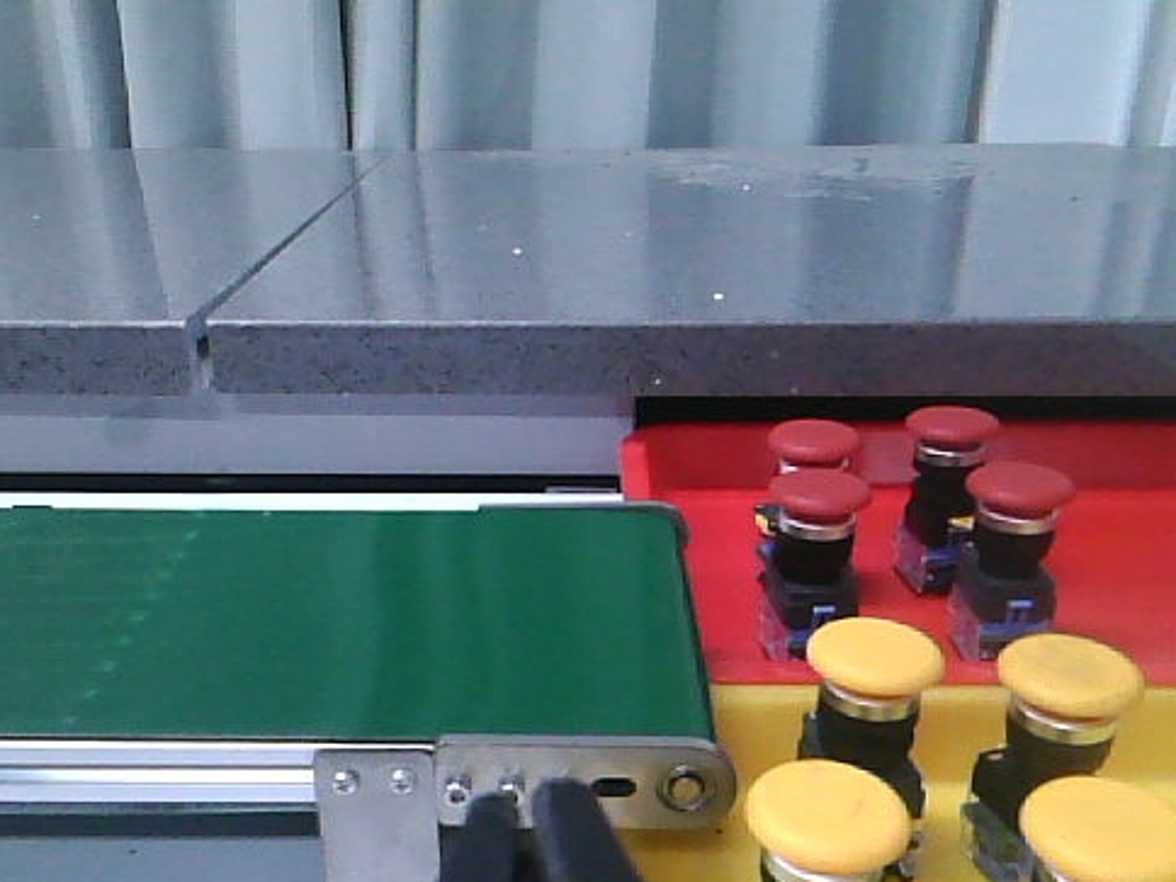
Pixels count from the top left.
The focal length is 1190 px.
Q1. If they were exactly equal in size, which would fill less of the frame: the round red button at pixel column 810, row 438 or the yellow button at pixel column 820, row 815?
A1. The round red button

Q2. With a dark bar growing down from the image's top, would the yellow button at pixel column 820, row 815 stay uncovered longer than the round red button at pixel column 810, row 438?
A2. Yes

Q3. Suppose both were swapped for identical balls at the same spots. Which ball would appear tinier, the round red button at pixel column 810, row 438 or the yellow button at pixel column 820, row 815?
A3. The round red button

